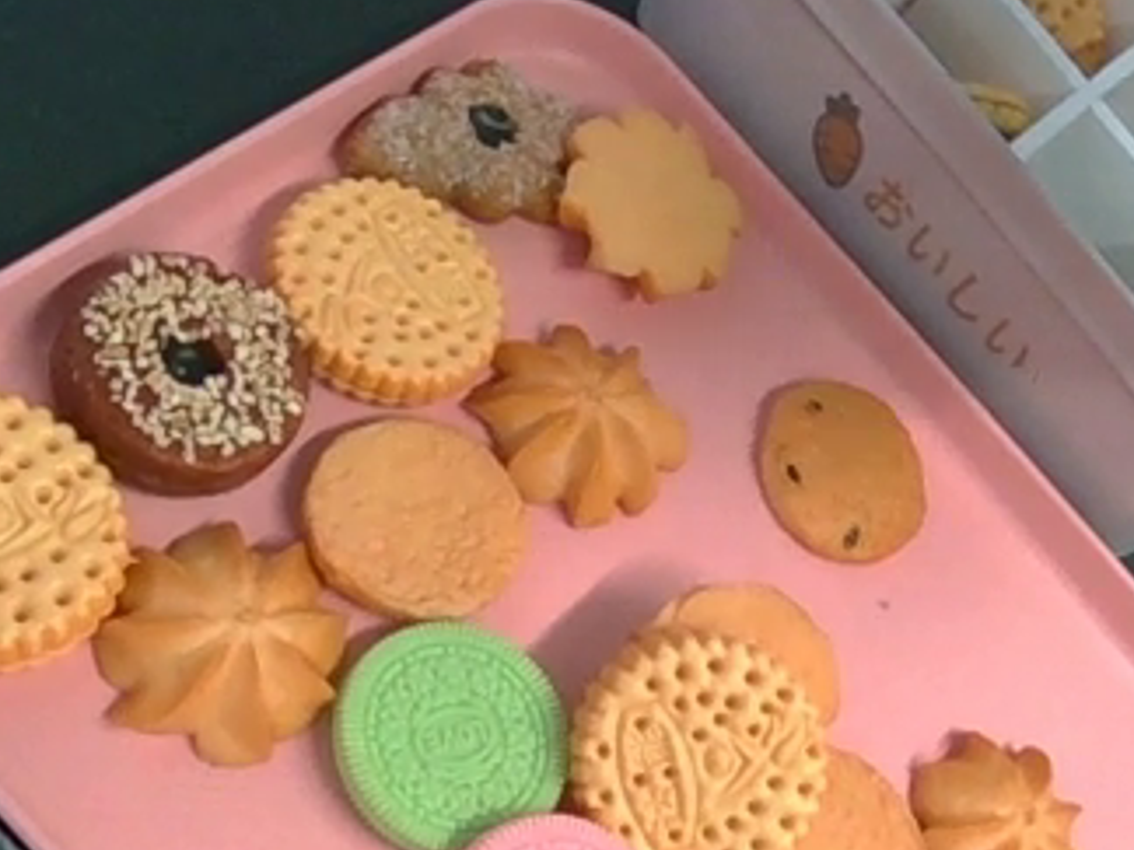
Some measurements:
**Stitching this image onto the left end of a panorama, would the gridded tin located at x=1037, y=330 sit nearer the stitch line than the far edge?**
yes

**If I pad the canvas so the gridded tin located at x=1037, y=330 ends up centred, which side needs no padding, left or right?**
left

